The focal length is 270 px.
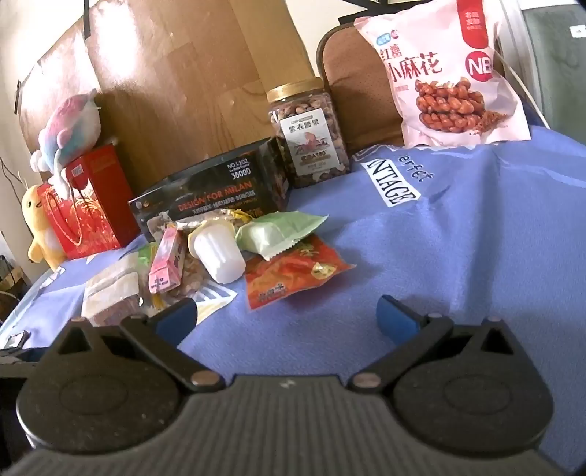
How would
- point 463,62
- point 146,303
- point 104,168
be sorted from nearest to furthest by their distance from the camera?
point 146,303 < point 463,62 < point 104,168

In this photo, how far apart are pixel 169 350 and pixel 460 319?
134mm

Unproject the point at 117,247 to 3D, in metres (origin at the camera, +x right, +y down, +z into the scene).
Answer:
(-0.319, 0.024, 0.450)

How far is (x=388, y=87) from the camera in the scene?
0.38m

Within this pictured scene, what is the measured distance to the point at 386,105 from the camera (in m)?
0.40

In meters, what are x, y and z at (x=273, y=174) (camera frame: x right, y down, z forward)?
(-0.014, -0.071, 0.318)

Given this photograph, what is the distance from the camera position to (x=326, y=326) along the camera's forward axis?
0.493 feet

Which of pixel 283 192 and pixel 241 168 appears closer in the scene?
pixel 241 168

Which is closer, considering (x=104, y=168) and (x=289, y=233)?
(x=289, y=233)

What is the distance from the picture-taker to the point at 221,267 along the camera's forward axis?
21.6cm

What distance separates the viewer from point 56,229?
0.45 m

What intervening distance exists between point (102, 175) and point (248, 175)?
0.33m

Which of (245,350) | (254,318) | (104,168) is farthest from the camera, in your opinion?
(104,168)

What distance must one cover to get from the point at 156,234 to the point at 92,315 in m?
0.17

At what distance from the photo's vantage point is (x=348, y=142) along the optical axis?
1.453 ft

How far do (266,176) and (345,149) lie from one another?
14.9cm

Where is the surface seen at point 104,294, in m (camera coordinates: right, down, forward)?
(-0.171, 0.057, 0.214)

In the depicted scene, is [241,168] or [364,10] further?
[364,10]

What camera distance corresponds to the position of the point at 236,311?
0.621 feet

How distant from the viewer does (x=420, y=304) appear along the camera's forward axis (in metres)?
0.14

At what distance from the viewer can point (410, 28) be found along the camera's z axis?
0.27 m

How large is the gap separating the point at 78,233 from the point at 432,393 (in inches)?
24.10

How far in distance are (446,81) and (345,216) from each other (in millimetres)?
241
